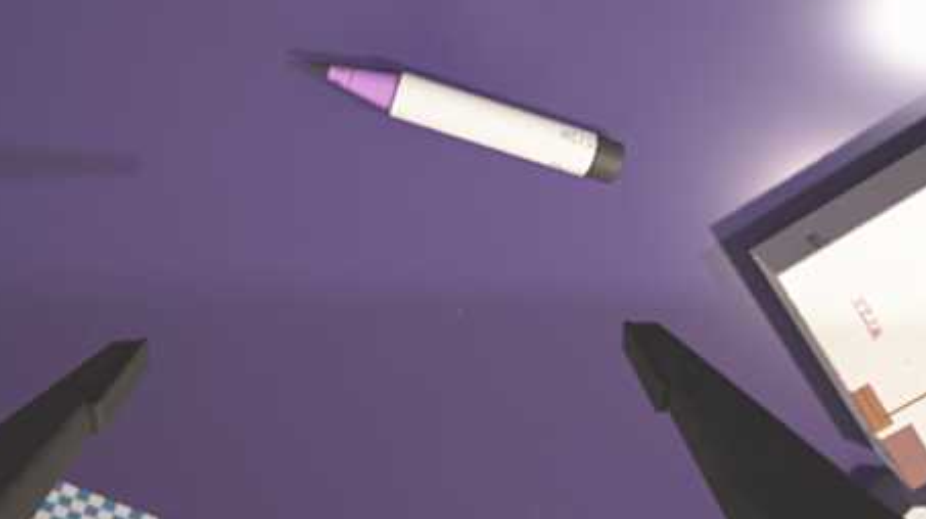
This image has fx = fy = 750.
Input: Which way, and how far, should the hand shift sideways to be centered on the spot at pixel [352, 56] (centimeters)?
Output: 1.8 cm to the left
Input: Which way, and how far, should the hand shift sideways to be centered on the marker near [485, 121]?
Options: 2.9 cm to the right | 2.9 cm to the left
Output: 2.9 cm to the right
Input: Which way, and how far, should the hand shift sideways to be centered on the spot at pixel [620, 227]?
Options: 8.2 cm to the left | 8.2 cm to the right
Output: 8.2 cm to the right
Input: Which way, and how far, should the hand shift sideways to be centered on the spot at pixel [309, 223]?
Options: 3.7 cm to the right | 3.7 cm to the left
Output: 3.7 cm to the left
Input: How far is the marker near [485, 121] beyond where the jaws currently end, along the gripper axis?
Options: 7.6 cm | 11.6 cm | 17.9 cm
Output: 11.6 cm
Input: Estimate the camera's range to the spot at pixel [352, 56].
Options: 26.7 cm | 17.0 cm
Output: 26.7 cm
